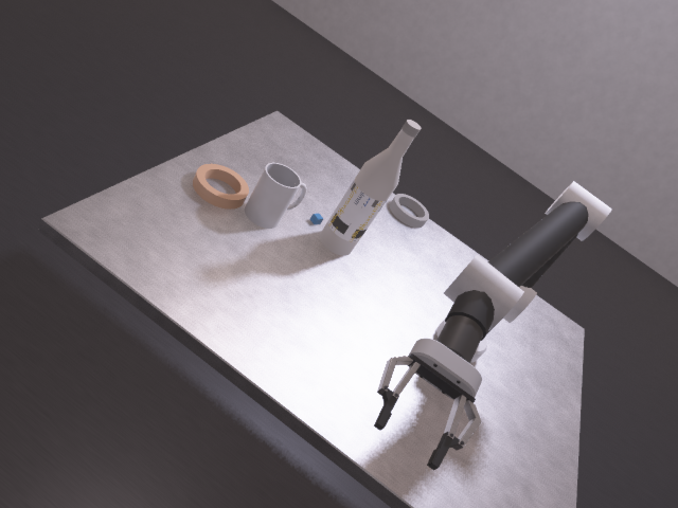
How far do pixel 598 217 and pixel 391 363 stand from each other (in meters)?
0.543

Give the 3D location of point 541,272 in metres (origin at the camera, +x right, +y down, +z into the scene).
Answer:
(0.362, 0.033, 1.069)

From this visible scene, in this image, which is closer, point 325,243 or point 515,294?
point 515,294

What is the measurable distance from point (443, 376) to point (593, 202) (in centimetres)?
51.4

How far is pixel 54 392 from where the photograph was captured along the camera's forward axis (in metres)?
1.464

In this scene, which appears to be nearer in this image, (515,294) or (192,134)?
(515,294)

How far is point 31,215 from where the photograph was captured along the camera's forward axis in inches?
72.79

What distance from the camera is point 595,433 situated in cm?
252.2

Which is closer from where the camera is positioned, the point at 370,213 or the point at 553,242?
the point at 553,242

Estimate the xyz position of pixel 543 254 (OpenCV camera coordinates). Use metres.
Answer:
(0.313, 0.001, 0.916)

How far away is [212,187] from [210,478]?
82.7 centimetres

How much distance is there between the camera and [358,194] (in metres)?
1.117

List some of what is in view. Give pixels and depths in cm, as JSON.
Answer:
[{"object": "bottle", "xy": [367, 194], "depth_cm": 110.9}, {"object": "mug", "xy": [273, 195], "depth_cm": 109.1}]

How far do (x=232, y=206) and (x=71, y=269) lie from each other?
911 mm

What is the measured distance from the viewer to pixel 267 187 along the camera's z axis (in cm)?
108.8

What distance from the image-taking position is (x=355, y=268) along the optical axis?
1191 millimetres

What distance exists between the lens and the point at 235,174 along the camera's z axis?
1182 mm

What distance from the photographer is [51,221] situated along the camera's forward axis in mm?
878
